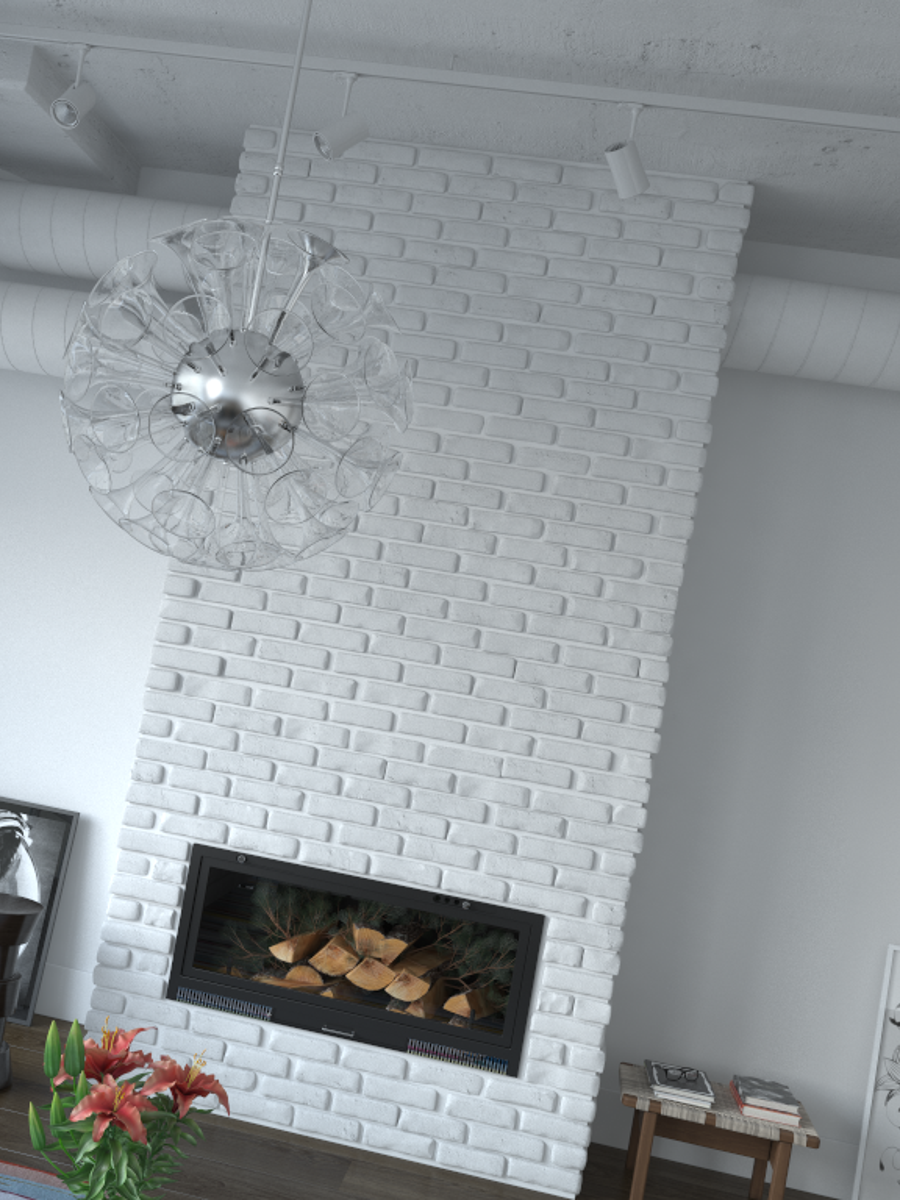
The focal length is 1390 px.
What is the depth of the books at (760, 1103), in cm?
444.3
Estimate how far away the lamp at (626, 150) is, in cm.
372.7
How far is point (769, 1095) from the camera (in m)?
4.44
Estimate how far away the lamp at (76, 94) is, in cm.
398.6
